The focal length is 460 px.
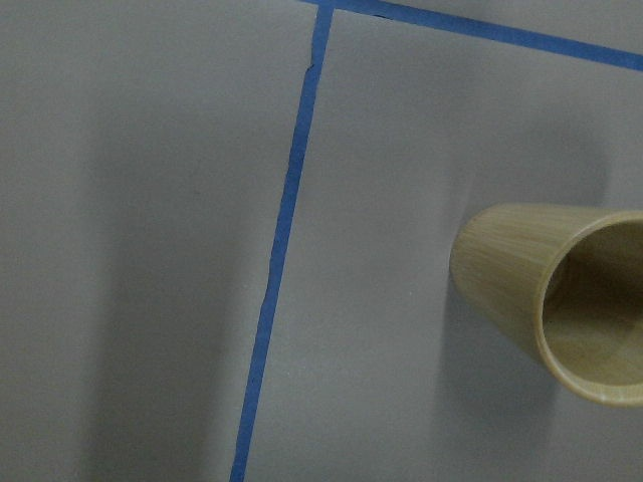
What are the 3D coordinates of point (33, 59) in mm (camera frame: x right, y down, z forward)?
(-188, -117, 301)

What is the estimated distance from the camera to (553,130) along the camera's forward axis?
12.12 inches

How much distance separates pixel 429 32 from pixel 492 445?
0.29 m

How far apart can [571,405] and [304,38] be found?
314 mm

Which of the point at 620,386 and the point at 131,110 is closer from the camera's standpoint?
the point at 620,386

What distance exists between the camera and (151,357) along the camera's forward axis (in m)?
0.33

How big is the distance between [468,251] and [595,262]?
0.242 ft

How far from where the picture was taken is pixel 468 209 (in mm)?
314

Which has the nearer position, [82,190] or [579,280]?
[579,280]

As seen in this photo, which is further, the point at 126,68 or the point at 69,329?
the point at 69,329

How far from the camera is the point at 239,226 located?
0.32m

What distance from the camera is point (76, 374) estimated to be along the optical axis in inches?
12.91

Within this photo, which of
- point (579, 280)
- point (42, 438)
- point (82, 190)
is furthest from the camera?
point (42, 438)

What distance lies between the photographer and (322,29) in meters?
0.30

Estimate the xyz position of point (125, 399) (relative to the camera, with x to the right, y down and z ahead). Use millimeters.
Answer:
(-141, 114, 330)

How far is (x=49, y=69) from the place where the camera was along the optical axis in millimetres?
302

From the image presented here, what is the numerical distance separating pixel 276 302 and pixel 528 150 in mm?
199

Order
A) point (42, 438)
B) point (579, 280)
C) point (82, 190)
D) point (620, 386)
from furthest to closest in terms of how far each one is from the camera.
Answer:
point (42, 438) > point (82, 190) > point (579, 280) > point (620, 386)

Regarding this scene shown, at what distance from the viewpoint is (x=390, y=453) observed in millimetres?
336

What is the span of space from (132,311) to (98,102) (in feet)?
0.47

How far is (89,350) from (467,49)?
12.92 inches

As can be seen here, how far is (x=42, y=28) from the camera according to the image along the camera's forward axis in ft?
0.98

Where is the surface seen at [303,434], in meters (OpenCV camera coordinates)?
(-0.014, 0.140, 0.334)
